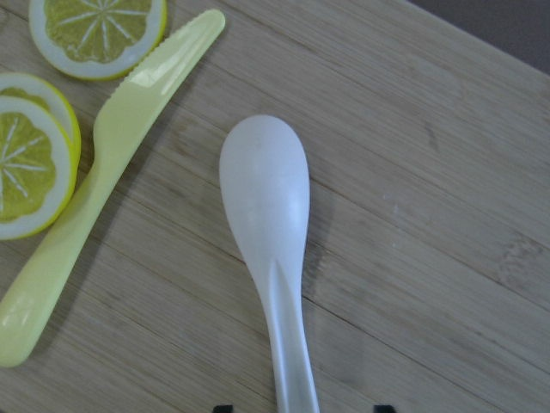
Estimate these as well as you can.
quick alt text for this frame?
A white spoon and a pale yellow knife lie on a wooden surface near some lemon slices.
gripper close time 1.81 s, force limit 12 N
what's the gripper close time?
The gripper close time is 1.81 s.
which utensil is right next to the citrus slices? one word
Knife
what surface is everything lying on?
A light brown wooden surface
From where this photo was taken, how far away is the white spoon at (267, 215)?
15.9 centimeters
